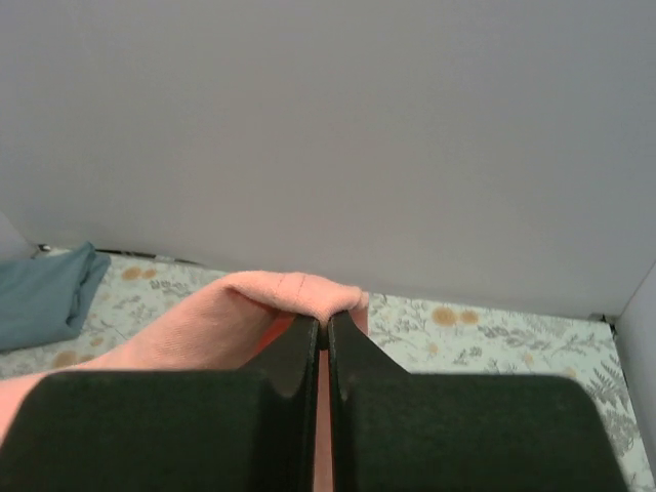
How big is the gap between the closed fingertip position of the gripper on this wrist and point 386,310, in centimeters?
55.2

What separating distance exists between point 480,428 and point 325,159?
0.571 meters

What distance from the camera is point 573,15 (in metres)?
0.393

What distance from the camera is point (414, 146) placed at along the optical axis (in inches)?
20.94

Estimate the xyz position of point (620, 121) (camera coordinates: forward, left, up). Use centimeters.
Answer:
(44.5, -32.7, 14.4)

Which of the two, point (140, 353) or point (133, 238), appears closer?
point (140, 353)

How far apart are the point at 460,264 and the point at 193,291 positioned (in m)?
0.484

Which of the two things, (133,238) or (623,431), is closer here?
(623,431)

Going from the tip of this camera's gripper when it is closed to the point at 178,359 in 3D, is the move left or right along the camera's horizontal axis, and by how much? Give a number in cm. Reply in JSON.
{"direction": "left", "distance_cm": 4.6}

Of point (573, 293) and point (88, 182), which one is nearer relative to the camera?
point (573, 293)

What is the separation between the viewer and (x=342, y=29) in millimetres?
458

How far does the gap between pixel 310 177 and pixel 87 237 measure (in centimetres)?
56.8

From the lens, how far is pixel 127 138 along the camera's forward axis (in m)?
0.657

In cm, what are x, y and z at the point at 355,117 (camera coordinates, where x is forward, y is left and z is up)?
(52.7, -3.5, 17.4)

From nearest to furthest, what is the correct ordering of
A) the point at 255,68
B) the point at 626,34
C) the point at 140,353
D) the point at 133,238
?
1. the point at 140,353
2. the point at 626,34
3. the point at 255,68
4. the point at 133,238

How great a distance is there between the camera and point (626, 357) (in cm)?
58.7

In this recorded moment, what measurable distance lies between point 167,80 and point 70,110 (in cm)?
21.0

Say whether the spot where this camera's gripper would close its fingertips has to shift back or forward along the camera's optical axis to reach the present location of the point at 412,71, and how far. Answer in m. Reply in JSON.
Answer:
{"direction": "forward", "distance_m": 0.320}

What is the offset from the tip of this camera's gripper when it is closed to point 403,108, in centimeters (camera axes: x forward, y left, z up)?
(35.3, -9.5, 19.7)

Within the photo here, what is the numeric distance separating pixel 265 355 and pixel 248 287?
3.4cm

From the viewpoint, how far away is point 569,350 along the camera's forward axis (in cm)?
60.0

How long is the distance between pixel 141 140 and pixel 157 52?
16.0 cm

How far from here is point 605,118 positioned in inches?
17.61

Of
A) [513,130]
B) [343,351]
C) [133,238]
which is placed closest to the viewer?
[343,351]

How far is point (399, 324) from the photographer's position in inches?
26.08

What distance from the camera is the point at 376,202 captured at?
2.000ft

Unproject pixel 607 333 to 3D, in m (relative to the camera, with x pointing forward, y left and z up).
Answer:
(0.615, -0.431, -0.128)
